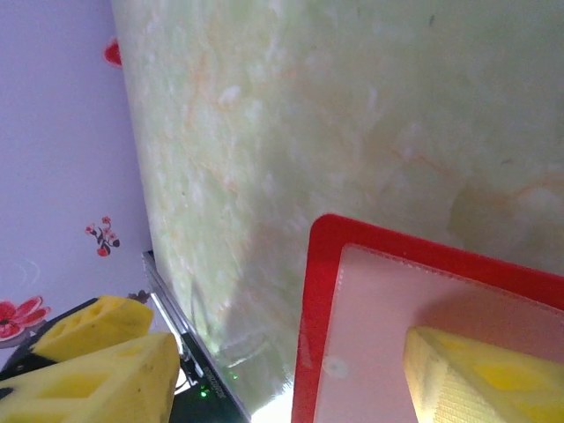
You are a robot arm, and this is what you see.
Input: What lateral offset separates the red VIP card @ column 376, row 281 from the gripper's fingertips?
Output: It's 0.02 meters right.
